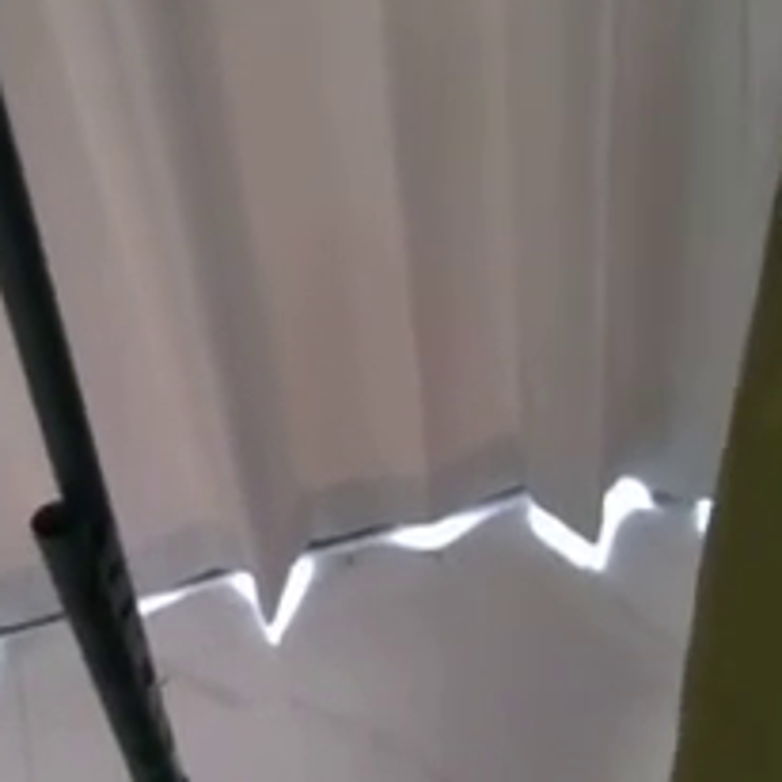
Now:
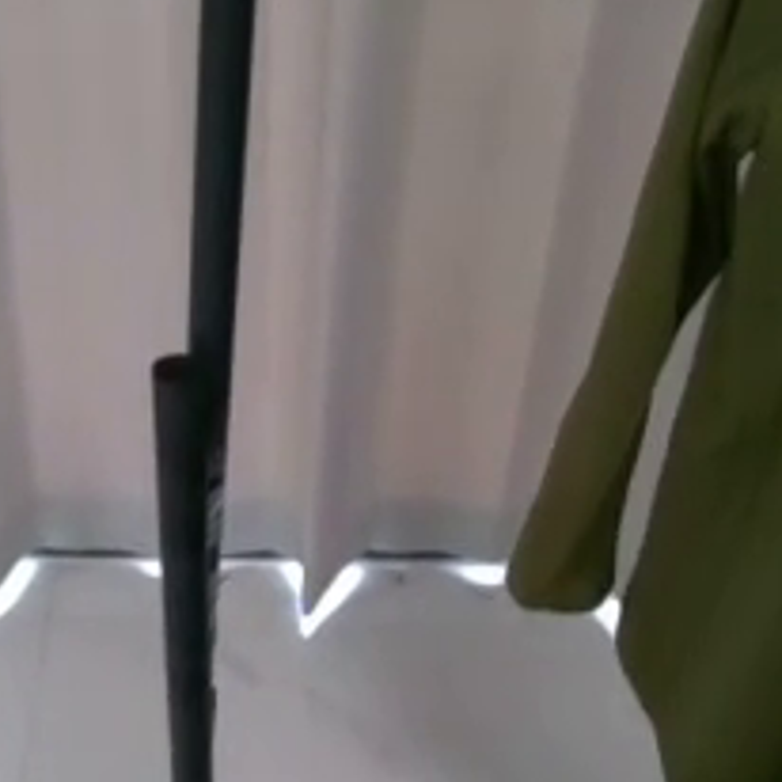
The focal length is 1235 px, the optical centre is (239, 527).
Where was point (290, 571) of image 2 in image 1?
[241, 583]
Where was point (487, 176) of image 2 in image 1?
[322, 165]
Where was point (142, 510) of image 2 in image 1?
hidden
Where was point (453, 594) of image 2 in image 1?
[406, 563]
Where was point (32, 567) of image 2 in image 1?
out of view
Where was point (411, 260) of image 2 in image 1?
[272, 263]
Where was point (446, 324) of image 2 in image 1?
[322, 314]
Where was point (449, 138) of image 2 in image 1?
[275, 140]
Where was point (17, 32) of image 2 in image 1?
out of view
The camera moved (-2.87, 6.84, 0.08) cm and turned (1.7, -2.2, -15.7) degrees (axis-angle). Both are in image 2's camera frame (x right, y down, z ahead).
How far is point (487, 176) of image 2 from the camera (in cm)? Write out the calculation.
Same point in image 1: (322, 165)
Lens distortion: small
With the camera's turn undone = (322, 165) rotated by (-1.7, 2.2, 15.7) degrees = (458, 245)
Disparity in y = 245 − 176 = 69 px
Pixels from centre = 245 − 527 = -282 px
Depth = (focal length × move down − pixels from centre × move ahead) / disparity = (1235 × 6.84 − (-282) × 0.08) / 69 = (8447.4 − (-22.56)) / 69 = 8469.96 / 69 = 122.8 cm
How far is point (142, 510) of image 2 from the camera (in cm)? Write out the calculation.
Same point in image 1: hidden, so can't triangulate
Depth ≈ 152.2 cm
